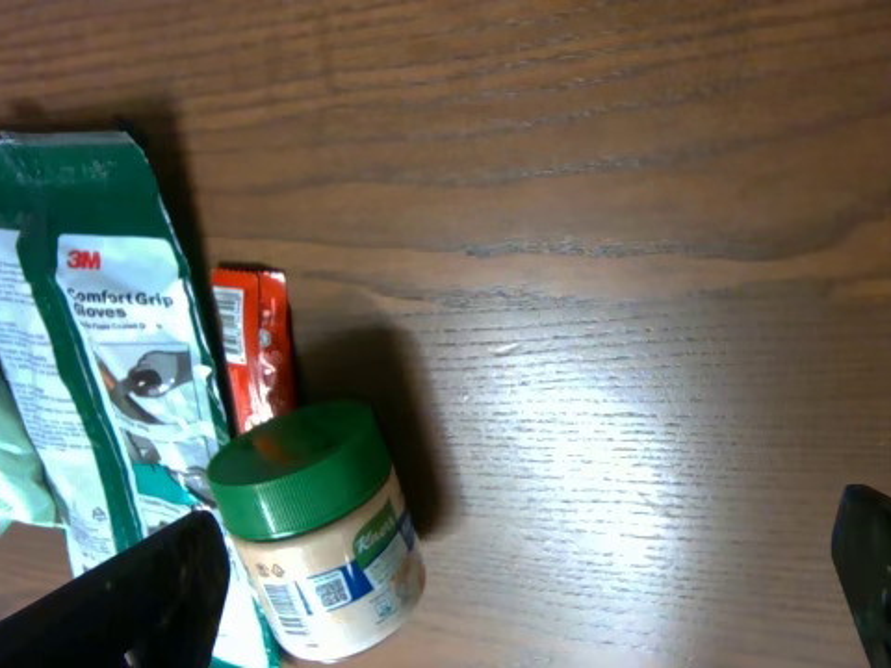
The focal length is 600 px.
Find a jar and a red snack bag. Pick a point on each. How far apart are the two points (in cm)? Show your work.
Jar: at (303, 475), depth ≈ 21.1 cm
Red snack bag: at (249, 288), depth ≈ 25.3 cm
Gap in the image plane ≈ 7.8 cm
Depth gap = 25.3 - 21.1 = 4.2 cm
Total distance = √(gap in the image plane² + depth gap²) = √(7.8² + 4.2²) = 8.9 cm
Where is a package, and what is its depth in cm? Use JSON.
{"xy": [71, 253], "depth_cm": 25.8}
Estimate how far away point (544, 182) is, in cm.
20.7
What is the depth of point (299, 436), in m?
0.234
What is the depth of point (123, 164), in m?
0.232
